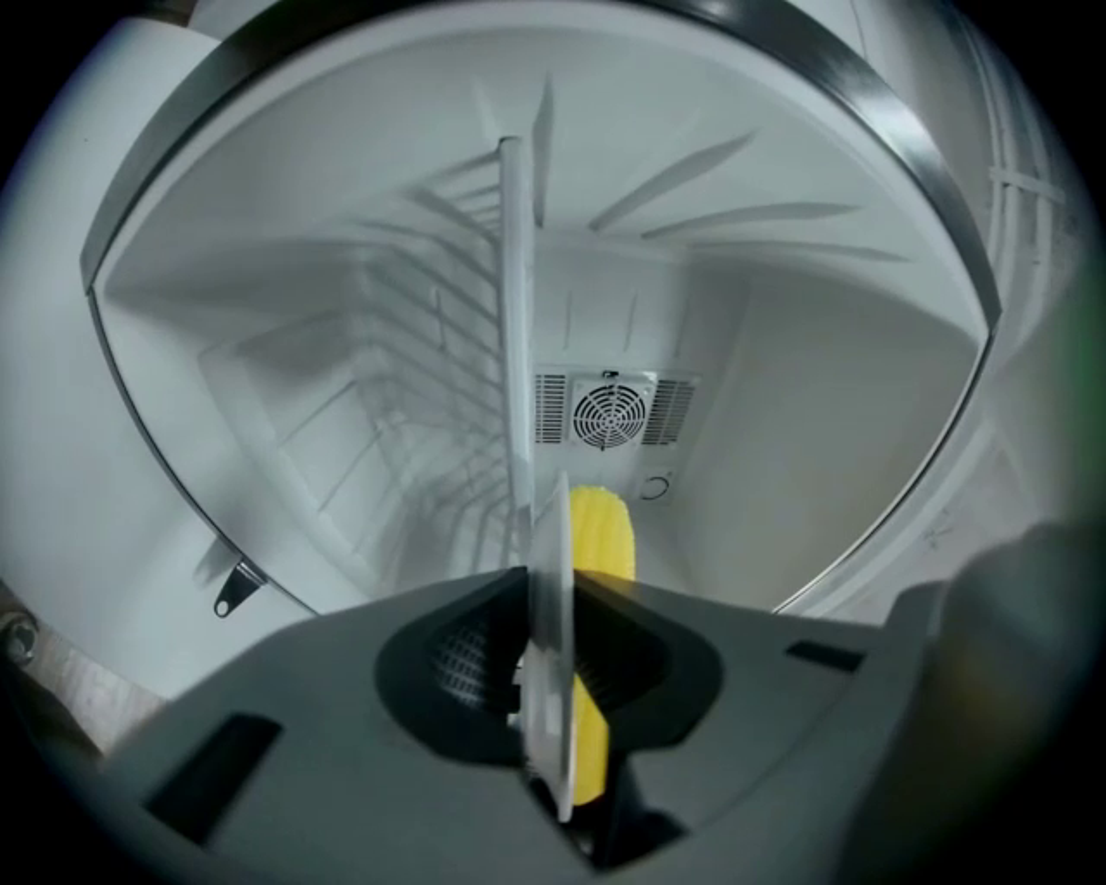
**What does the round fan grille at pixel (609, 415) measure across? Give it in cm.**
7.9 centimeters

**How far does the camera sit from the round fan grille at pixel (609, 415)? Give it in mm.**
272 millimeters

